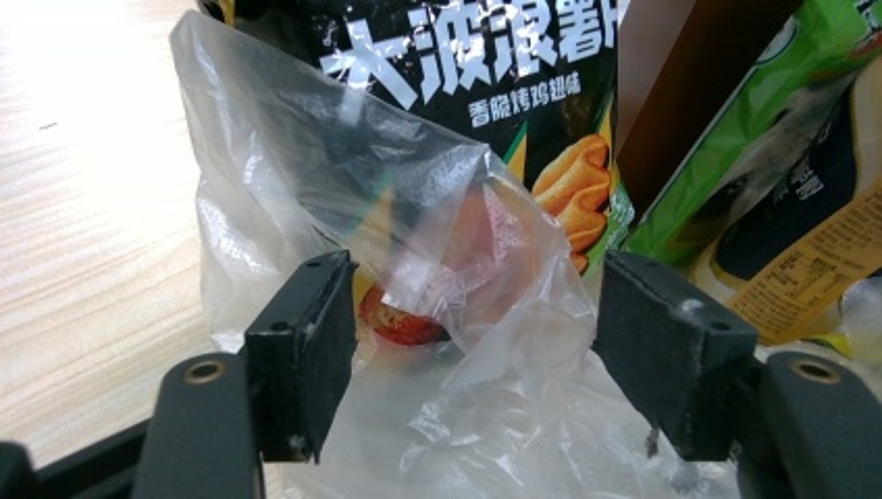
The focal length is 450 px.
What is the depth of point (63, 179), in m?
0.227
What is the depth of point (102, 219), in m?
0.215
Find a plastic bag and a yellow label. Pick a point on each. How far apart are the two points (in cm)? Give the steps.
Plastic bag: at (491, 414), depth ≈ 16.4 cm
Yellow label: at (835, 256), depth ≈ 17.4 cm
Offset across the image ≈ 14.7 cm
Depth offset = 17.4 - 16.4 = 1.0 cm
Total distance = √(offset across the image² + depth offset²) = √(14.7² + 1.0²) = 14.7 cm
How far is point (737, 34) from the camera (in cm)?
18.3
